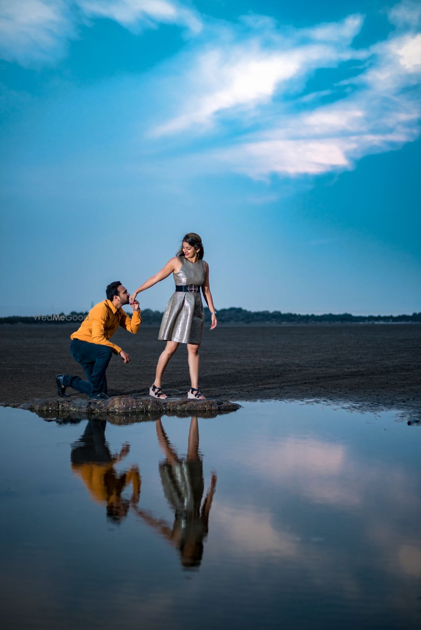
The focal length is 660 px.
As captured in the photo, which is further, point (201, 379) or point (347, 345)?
point (347, 345)

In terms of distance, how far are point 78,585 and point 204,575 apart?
1.67ft

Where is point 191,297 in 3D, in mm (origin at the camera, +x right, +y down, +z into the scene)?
(-235, -214, 8305)

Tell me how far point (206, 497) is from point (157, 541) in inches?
31.0

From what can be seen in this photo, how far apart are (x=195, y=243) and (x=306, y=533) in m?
5.43

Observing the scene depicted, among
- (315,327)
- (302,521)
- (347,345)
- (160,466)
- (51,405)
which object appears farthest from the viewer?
(315,327)

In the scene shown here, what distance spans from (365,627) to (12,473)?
9.08 feet

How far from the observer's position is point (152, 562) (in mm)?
2838

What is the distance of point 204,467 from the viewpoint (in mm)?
4637

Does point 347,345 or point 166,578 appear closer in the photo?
point 166,578

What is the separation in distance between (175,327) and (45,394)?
205 centimetres

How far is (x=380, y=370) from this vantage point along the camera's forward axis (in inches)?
473

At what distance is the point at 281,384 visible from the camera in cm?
990

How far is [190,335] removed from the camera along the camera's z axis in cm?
821

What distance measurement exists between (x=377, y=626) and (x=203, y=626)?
62 cm

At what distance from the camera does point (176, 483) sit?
4176 mm

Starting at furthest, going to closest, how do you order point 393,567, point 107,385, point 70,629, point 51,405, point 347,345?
point 347,345 → point 107,385 → point 51,405 → point 393,567 → point 70,629

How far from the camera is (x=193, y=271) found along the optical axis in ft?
27.2

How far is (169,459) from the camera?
489cm

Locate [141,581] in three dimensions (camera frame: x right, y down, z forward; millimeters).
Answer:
(-276, 1067, 2650)

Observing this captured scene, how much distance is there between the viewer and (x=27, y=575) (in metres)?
2.71

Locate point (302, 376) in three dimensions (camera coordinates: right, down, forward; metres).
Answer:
(1.53, 1.03, 11.03)

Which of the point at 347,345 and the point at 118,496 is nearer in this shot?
the point at 118,496
